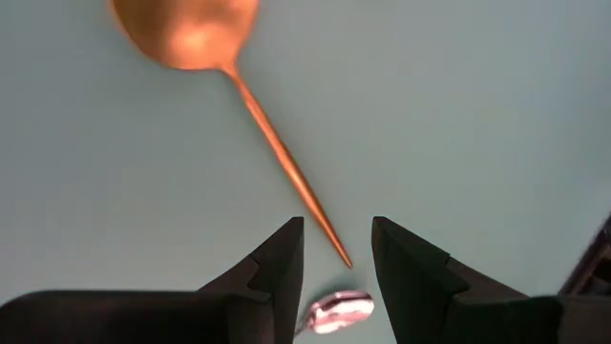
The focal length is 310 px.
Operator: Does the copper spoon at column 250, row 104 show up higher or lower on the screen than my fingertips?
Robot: higher
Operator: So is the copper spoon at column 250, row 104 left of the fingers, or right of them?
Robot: left
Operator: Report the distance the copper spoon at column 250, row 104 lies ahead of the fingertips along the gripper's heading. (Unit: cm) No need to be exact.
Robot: 4
